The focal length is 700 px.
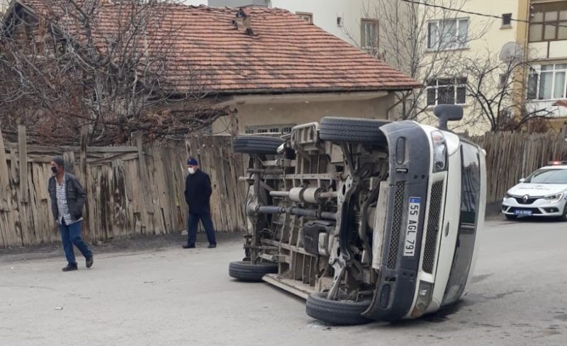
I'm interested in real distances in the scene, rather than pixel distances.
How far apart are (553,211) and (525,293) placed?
10.4 m

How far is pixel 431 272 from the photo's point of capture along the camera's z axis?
6.70 metres

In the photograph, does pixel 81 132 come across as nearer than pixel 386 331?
No

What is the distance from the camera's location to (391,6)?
112ft

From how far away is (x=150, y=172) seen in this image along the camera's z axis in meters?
14.3

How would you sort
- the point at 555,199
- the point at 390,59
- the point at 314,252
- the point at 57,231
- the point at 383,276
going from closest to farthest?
the point at 383,276 → the point at 314,252 → the point at 57,231 → the point at 555,199 → the point at 390,59

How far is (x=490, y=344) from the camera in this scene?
253 inches

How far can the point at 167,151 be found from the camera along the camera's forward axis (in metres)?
14.6

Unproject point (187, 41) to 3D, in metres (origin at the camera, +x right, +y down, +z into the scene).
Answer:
(-2.72, -3.73, 19.70)

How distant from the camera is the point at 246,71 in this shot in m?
18.9

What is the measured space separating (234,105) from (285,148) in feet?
30.4

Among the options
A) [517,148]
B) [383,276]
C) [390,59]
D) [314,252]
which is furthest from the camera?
[390,59]

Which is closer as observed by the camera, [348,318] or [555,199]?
[348,318]

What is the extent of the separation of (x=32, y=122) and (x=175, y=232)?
3722 mm

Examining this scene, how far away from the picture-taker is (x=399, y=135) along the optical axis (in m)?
6.62

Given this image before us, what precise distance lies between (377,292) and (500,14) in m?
32.2

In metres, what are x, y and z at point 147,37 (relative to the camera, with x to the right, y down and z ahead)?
(-3.15, -3.14, 16.16)

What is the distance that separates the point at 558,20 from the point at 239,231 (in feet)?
84.9

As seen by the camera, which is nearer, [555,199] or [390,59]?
[555,199]

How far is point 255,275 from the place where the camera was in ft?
31.7

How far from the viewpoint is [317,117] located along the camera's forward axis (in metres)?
20.3

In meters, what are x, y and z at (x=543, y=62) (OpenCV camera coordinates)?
(13.21, -5.62, 35.38)

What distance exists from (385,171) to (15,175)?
8194 mm
